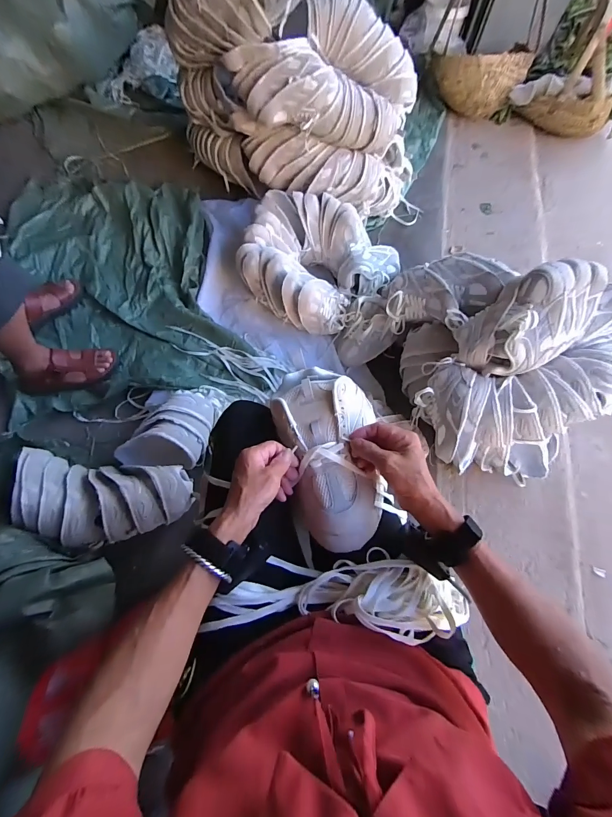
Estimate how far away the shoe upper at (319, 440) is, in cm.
45.3
